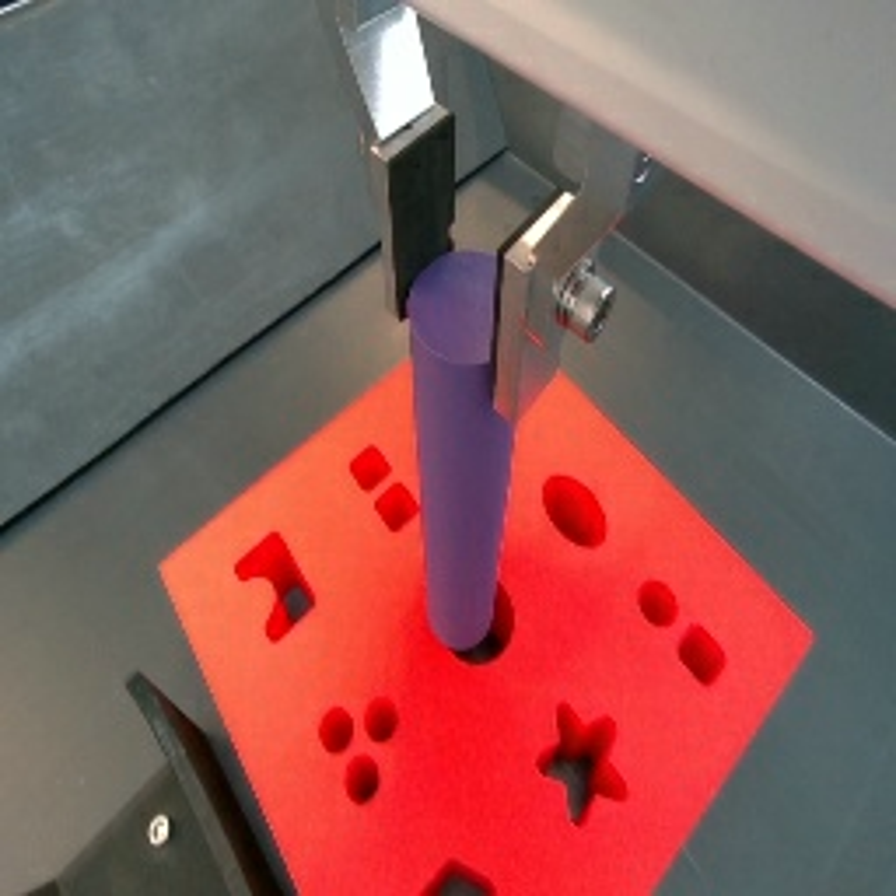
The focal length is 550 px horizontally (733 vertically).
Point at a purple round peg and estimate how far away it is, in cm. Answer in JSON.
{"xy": [463, 446], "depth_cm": 15.8}
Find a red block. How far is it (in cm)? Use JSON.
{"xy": [635, 659], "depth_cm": 25.2}
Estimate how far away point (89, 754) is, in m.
0.287
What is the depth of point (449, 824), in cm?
22.4
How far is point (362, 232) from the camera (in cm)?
45.5
